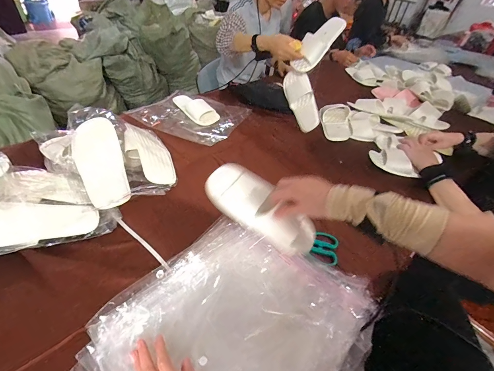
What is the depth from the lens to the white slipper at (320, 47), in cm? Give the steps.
Opposite edges: (338, 16), (296, 71)
Physical size parallel to the image plane ≈ 24.2 cm
Size in the image = √((338 − 296)² + (71 − 16)²) = 69 px
Focal length ≈ 270 px
Depth = focal length × physical size ÷ size in the image = 270 × 24.2 ÷ 69 = 94.7 cm
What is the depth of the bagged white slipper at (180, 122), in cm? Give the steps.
Opposite edges: (124, 113), (251, 111)
Physical size parallel to the image plane ≈ 48.5 cm
Size in the image = √((251 − 124)² + (113 − 111)²) = 127 px
Depth = focal length × physical size ÷ size in the image = 270 × 48.5 ÷ 127 = 103.1 cm
